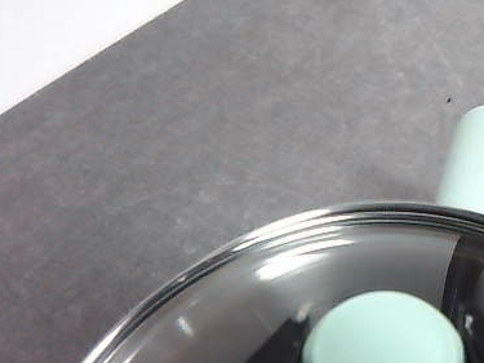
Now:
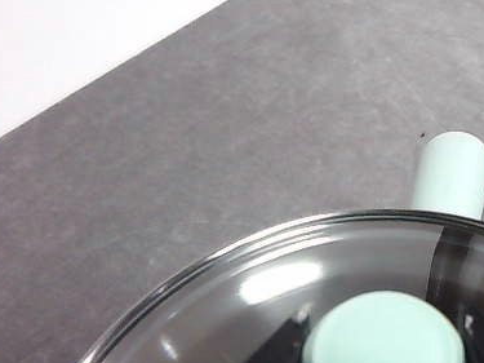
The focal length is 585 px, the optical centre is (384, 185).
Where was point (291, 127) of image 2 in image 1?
[316, 89]
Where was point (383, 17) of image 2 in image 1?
out of view
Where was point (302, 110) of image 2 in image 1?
[328, 72]
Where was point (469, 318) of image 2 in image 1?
on the gripper
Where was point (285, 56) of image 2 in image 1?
[313, 15]
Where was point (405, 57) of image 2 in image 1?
[435, 18]
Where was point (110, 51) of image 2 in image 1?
[138, 7]
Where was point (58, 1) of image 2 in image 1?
out of view
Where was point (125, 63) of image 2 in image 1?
[154, 20]
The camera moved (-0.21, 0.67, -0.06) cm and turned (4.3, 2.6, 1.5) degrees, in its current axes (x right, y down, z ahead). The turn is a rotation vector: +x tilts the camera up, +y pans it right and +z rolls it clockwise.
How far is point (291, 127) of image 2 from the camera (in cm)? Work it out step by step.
In image 1: (316, 89)
Lens distortion: small
With the camera's turn undone = (316, 89) rotated by (-4.3, -2.6, -1.5) degrees = (288, 135)
Shift in y = 135 - 127 = 8 px, too small to triangulate
Estimated depth ≈ 46.7 cm
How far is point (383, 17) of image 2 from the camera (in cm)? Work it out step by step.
In image 1: out of view, so can't triangulate
Estimated depth ≈ 60.2 cm
